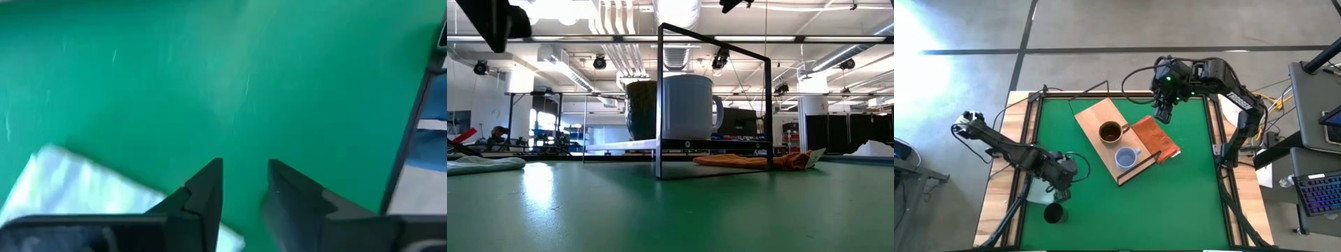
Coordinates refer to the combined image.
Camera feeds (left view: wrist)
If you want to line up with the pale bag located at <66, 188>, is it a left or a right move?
Left

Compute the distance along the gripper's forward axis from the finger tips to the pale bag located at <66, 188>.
4.8 in

